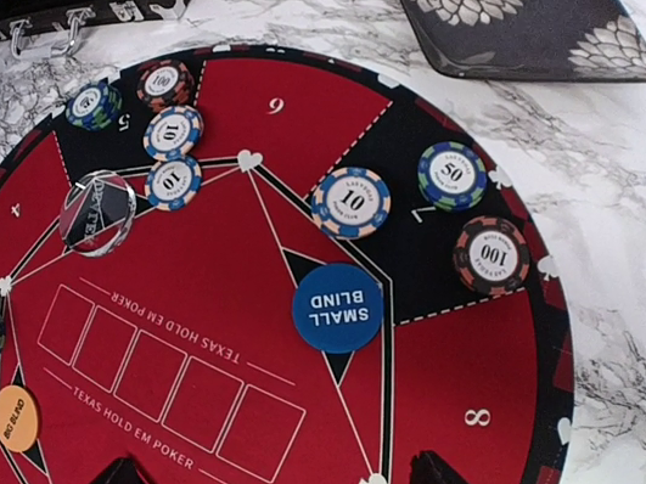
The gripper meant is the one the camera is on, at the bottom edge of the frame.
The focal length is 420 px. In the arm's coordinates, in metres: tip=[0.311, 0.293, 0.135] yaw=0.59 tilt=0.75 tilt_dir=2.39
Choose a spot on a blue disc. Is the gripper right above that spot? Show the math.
Blue disc: at (338, 300)
Where the gripper would land: (322, 428)
Error right in the image ≈ 0.010 m
Error up in the image ≈ 0.068 m
Image right, in the arm's axes = (cos(yaw), sin(yaw)) = (cos(0.59), sin(0.59)) = (0.831, 0.556)
Image up, in the arm's axes = (-sin(yaw), cos(yaw)) = (-0.556, 0.831)
Move = error right × image right + error up × image up = 0.010 × (0.831, 0.556) + 0.068 × (-0.556, 0.831) = (-0.029, 0.062) m
Target = tip + move = (0.311, 0.293) + (-0.029, 0.062) = (0.282, 0.355) m
Length of the move = √((-0.029)² + 0.062²) = 0.068 m
Lined up (within 0.02 m)? 0.068 ≥ 0.02, so no
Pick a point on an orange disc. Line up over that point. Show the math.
Orange disc: at (15, 410)
Where the gripper would land: (322, 428)
Error right in the image ≈ -0.213 m
Error up in the image ≈ -0.003 m
Image right, in the arm's axes = (cos(yaw), sin(yaw)) = (cos(0.59), sin(0.59)) = (0.831, 0.556)
Image up, in the arm's axes = (-sin(yaw), cos(yaw)) = (-0.556, 0.831)
Move = error right × image right + error up × image up = -0.213 × (0.831, 0.556) + (-0.003) × (-0.556, 0.831) = (-0.175, -0.121) m
Target = tip + move = (0.311, 0.293) + (-0.175, -0.121) = (0.136, 0.172) m
Length of the move = √((-0.175)² + (-0.121)²) = 0.213 m
Lined up before moving (within 0.02 m)? 0.213 ≥ 0.02, so no
